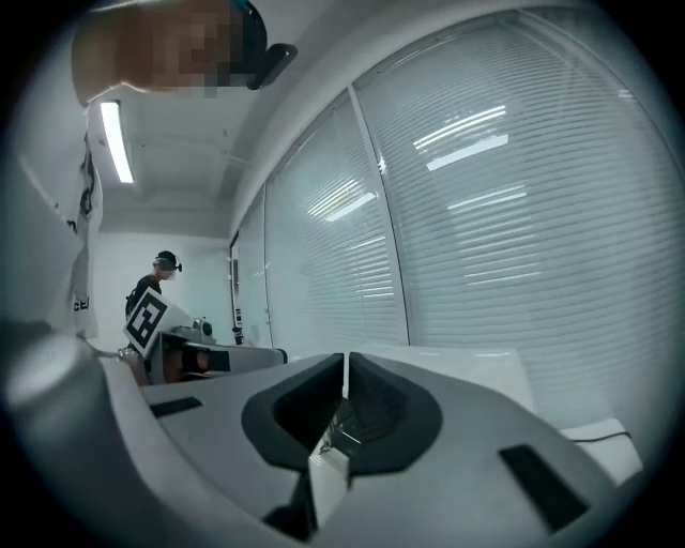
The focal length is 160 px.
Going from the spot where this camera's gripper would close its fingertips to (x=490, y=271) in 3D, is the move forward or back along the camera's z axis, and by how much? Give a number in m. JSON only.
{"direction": "forward", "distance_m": 0.205}

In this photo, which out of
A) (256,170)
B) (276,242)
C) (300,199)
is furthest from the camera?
(256,170)

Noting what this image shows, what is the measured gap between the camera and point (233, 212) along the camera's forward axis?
88.27 inches

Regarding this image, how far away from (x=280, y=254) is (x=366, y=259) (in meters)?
0.686

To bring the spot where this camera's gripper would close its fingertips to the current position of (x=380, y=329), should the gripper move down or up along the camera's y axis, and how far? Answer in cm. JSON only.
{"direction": "down", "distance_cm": 13.7}

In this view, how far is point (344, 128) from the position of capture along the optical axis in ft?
2.098

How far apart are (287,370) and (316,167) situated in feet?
3.113

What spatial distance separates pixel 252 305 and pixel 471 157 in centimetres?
188.4

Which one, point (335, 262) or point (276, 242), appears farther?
point (276, 242)

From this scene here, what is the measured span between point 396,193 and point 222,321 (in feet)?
9.325

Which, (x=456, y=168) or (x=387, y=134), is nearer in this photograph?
(x=456, y=168)

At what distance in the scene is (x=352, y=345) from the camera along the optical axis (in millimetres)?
603

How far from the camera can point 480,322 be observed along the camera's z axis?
0.324 meters

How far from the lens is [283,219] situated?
40.04 inches

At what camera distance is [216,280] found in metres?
2.173

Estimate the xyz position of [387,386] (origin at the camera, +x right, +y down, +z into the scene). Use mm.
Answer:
(19, 52, 64)

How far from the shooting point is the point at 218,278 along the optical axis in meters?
2.198

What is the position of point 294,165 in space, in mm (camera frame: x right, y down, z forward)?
(-345, -728, 949)

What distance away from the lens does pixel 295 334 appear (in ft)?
2.949

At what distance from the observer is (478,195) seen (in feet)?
1.046

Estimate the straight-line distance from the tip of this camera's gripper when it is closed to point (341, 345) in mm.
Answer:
591

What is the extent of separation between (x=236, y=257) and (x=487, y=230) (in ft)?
9.535

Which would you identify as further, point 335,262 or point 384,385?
point 335,262

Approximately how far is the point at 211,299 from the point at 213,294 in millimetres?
75

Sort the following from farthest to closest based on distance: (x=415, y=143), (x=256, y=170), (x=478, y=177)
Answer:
(x=256, y=170) → (x=415, y=143) → (x=478, y=177)

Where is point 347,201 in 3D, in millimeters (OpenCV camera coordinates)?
(6, -288, 622)

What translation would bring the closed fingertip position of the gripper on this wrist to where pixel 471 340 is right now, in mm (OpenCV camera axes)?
(329, 122, 228)
